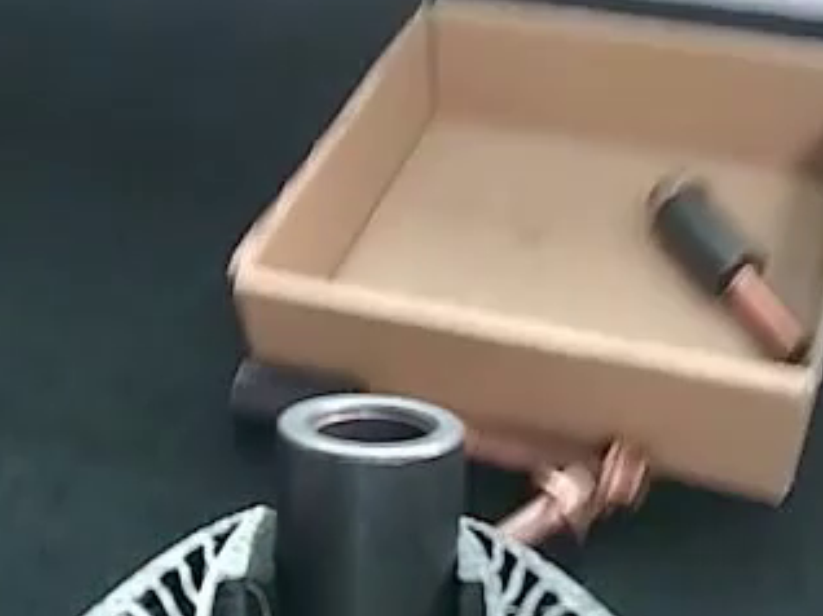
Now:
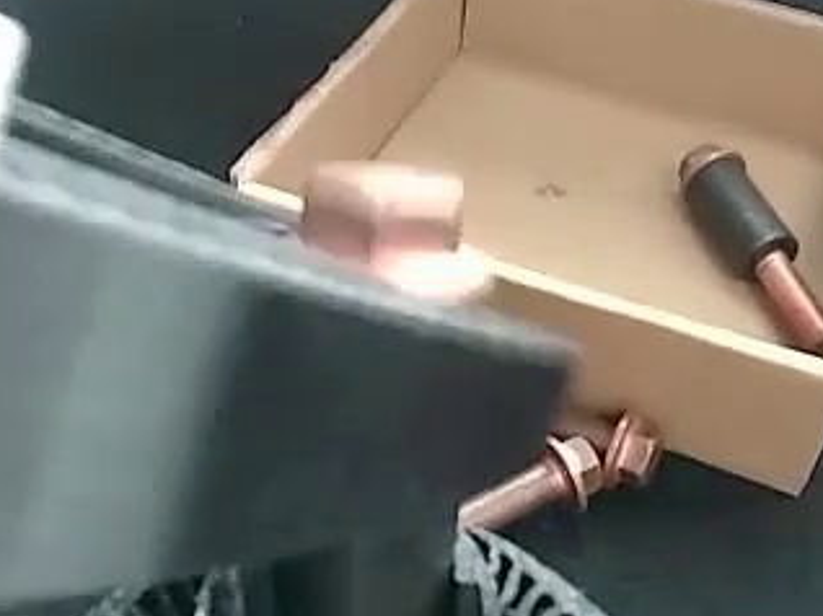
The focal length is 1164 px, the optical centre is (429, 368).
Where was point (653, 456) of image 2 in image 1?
[641, 485]
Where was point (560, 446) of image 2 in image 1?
[556, 479]
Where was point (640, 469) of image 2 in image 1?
[630, 499]
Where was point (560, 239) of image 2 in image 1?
[543, 283]
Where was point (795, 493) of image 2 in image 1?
[777, 503]
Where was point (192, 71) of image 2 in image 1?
[188, 166]
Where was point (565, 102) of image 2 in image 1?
[537, 150]
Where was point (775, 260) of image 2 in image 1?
[742, 279]
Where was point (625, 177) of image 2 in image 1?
[599, 215]
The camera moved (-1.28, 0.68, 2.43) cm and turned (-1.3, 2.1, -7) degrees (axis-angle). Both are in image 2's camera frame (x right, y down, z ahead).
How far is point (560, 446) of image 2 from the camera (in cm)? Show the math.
Match in image 1: (556, 479)
Lens distortion: small
Without the rotation = (556, 479) rotated by (1.3, -2.1, 7) degrees = (500, 464)
Shift in x = 500 − 560 = -60 px
Pixels from centre = 500 − 429 = 71 px
Depth = (focal length × move right − pixels from centre × move ahead) ÷ shift = (1164 × (-1.28) − 71 × 2.43) ÷ (-60) = (-1489.92 − 172.53) ÷ (-60) = -1662.45 ÷ (-60) = 27.7 cm
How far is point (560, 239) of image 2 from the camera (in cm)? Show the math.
Match in image 1: (543, 283)
Lens distortion: small
Without the rotation = (543, 283) rotated by (1.3, -2.1, 7) degrees = (511, 269)
Shift in x = 511 − 560 = -49 px
Pixels from centre = 511 − 429 = 82 px
Depth = (focal length × move right − pixels from centre × move ahead) ÷ shift = (1164 × (-1.28) − 82 × 2.43) ÷ (-49) = (-1489.92 − 199.26) ÷ (-49) = -1689.18 ÷ (-49) = 34.5 cm
